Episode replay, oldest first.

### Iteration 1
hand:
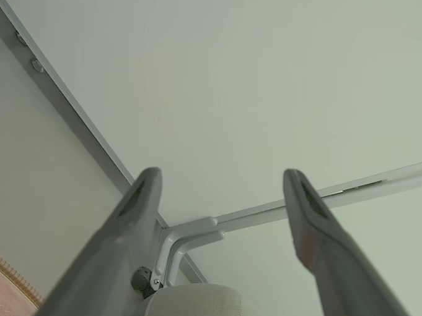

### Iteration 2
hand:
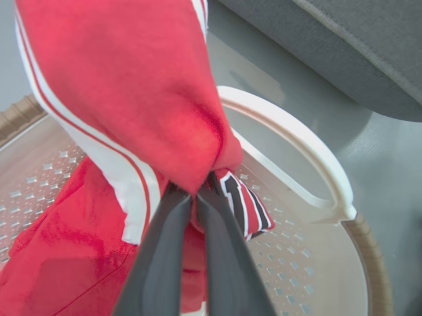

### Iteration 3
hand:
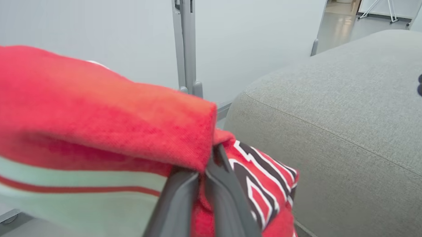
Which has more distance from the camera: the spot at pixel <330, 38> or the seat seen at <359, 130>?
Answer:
The spot at pixel <330, 38>.
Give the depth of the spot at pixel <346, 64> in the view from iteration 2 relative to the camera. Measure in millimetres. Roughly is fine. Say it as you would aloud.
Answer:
Two hundred fifty-six millimetres.
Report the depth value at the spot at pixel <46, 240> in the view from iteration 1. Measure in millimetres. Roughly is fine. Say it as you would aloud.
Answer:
Six hundred fifteen millimetres.
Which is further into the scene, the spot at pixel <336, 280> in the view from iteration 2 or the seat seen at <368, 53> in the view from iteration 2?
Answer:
The seat seen at <368, 53> in the view from iteration 2.
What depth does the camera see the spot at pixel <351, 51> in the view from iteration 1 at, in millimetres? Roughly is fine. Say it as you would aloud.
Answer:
Six hundred nineteen millimetres.
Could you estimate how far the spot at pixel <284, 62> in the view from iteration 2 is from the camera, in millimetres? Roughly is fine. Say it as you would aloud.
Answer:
Three hundred fifty-two millimetres.
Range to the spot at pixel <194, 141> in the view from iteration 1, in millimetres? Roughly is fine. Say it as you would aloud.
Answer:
Seven hundred sixty-seven millimetres.
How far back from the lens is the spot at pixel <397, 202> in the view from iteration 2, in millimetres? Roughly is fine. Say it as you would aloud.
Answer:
Three hundred sixty-five millimetres.
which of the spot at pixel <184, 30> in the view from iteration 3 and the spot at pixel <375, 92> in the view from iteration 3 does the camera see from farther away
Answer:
The spot at pixel <184, 30> in the view from iteration 3.
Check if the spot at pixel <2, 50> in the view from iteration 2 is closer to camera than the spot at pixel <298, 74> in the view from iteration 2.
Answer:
Yes.
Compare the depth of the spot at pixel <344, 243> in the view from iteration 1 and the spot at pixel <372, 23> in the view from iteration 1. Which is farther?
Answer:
The spot at pixel <372, 23> in the view from iteration 1.
